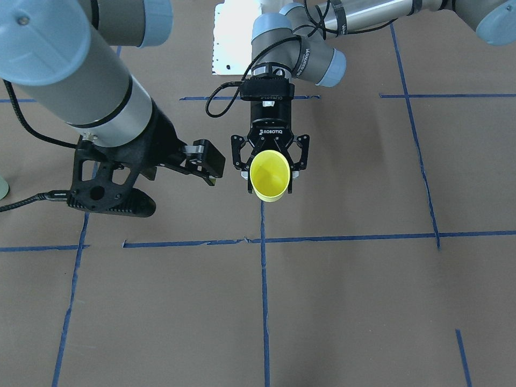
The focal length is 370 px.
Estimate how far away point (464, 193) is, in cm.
90.7
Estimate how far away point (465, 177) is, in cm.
92.2
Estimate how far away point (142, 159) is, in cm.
39.6
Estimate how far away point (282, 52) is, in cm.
66.9
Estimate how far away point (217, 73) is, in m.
1.02
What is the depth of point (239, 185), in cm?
88.7
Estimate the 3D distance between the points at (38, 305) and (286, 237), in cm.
52.7
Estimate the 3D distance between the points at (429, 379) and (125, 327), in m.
0.61
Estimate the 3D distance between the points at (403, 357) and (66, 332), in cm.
67.8
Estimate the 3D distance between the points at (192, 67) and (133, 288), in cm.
60.3
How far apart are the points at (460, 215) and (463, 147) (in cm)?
19.6
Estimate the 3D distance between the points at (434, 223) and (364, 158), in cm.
22.9
